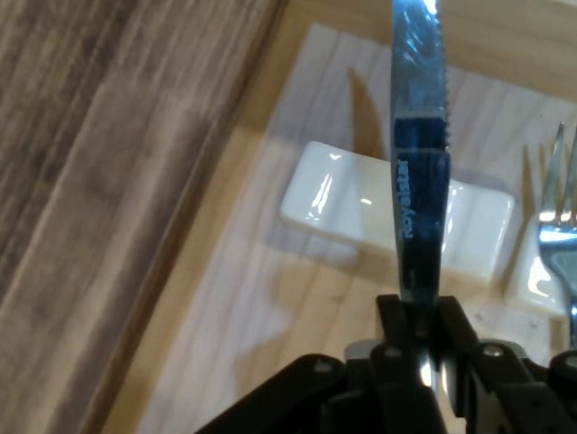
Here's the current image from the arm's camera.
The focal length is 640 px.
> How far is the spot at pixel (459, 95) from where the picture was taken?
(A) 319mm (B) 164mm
A
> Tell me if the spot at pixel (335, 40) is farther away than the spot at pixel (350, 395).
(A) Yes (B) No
A
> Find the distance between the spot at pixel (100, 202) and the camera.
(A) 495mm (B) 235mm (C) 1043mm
B
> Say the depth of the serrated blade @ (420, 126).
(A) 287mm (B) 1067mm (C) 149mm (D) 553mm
C
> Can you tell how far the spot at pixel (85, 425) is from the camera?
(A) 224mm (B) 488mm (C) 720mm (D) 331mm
A
